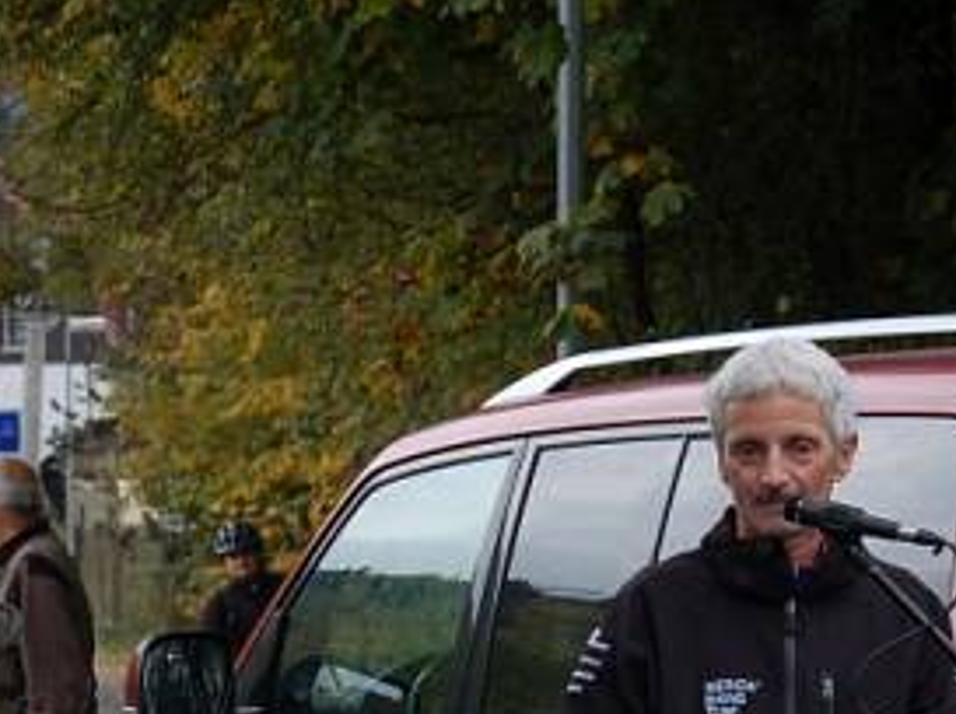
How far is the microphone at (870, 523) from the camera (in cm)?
573.8
